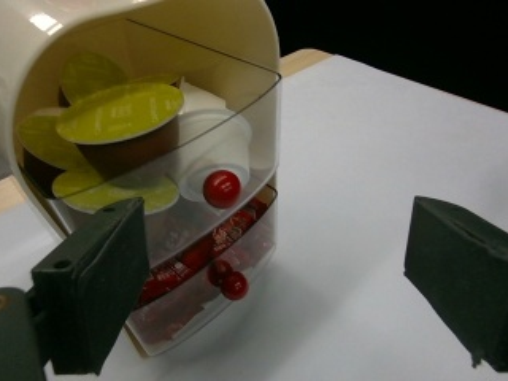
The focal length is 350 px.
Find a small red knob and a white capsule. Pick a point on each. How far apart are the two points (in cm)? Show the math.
Small red knob: at (221, 188), depth ≈ 14.7 cm
White capsule: at (211, 151), depth ≈ 14.7 cm
Offset across the image ≈ 1.6 cm
Depth offset = 14.7 − 14.7 = 0.0 cm
Distance = √(offset across the image² + depth offset²) = √(1.6² + 0.0²) = 1.6 cm
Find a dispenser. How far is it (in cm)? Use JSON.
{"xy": [153, 103], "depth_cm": 15.8}
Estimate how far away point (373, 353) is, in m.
0.231
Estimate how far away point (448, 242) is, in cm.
8.1
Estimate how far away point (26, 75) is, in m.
0.100
